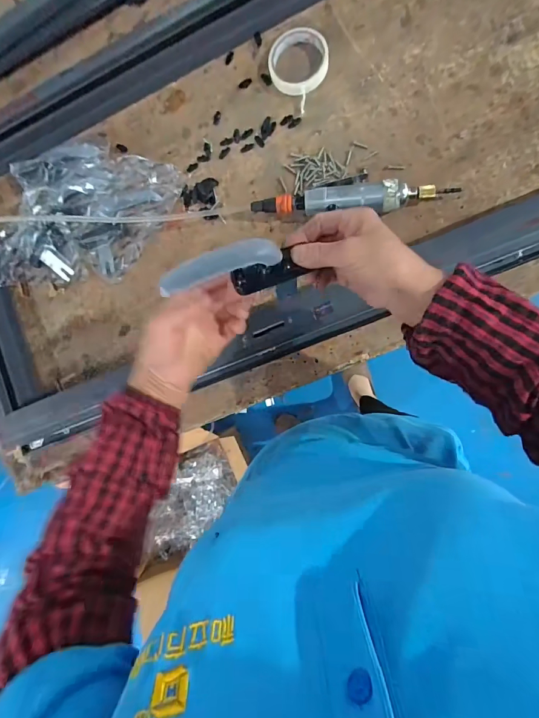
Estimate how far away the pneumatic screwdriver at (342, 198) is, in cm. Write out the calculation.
Opposite edges: (250, 210), (461, 189)
Real span across the line of sight ≈ 31.2 cm
Span in the image = √((461 - 250)² + (210 - 189)²) = 212 px
Focal length ≈ 360 px
Depth = focal length · real span / span in the image = 360 · 31.2 / 212 = 53.0 cm
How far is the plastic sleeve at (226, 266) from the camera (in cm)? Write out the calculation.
Opposite edges: (158, 285), (280, 249)
Real span across the line of sight ≈ 11.6 cm
Span in the image = √((280 - 158)² + (285 - 249)²) = 127 px
Depth = focal length · real span / span in the image = 360 · 11.6 / 127 = 32.9 cm
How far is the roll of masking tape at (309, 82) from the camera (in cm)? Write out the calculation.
Opposite edges: (302, 26), (302, 115)
Real span across the line of sight ≈ 13.7 cm
Span in the image = 115 - 26 = 89 px
Depth = focal length · real span / span in the image = 360 · 13.7 / 89 = 55.4 cm
